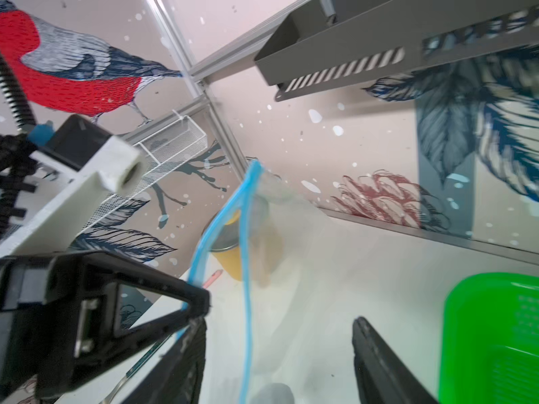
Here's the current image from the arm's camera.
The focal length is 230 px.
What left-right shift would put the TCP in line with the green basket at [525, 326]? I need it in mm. Should be 283 mm to the right.
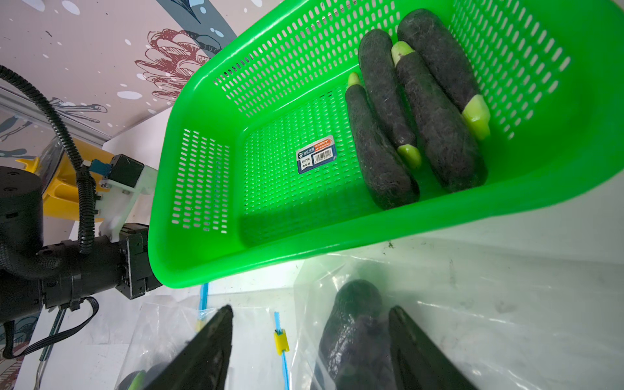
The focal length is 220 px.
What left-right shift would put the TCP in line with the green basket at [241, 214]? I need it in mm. Should be 101 mm to the left.
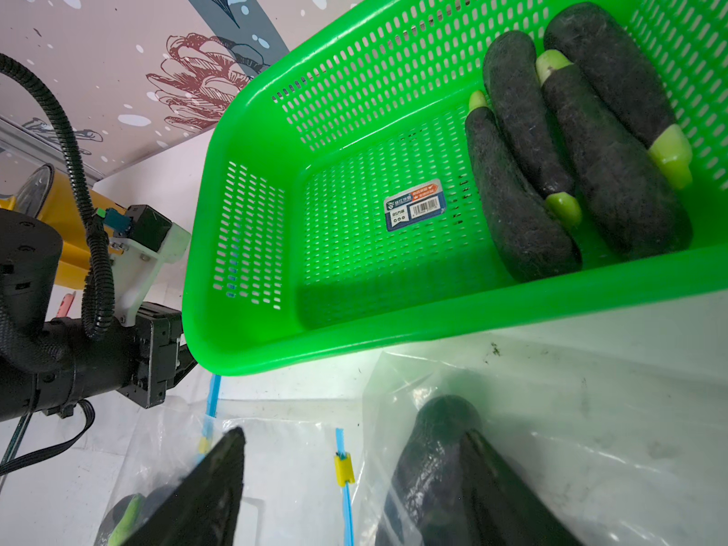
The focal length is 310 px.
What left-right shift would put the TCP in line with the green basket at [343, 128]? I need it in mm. Should be 12 mm to the left.
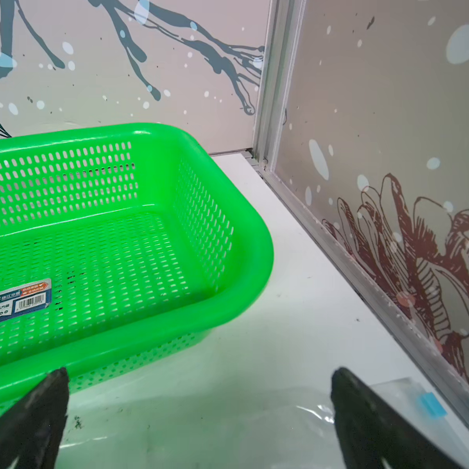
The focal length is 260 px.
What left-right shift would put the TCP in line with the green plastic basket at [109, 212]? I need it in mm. Should be 120 mm to the left.
